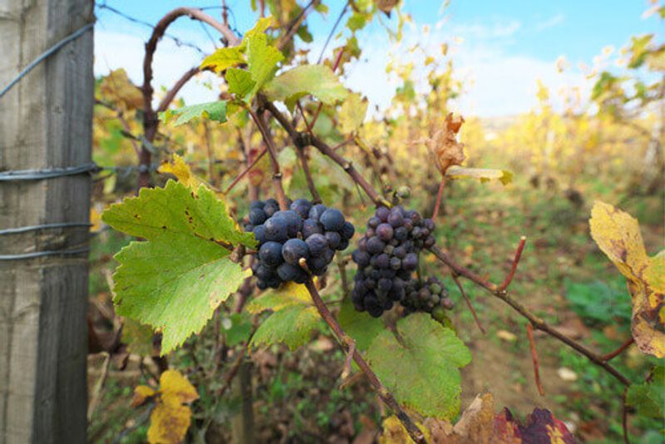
The green grape leaf at pixel column 175, row 259 is how far from the camera? (in cm) Format: JSON
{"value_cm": 29.1}
open gripper how much for the curled dry leaf at pixel column 447, row 144? (in cm) Format: JSON
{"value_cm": 3.3}
Let's figure out how wide the green grape leaf at pixel column 175, row 259 is. (in cm) Format: JSON
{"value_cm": 11.4}
Find the distance between the yellow leaf at pixel column 480, row 174 and the camera. (in cm) Format: JSON
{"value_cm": 38.0}
What's the grasp width for the reddish grape bunch at pixel column 388, row 257? (in cm) Format: JSON
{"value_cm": 5.7}
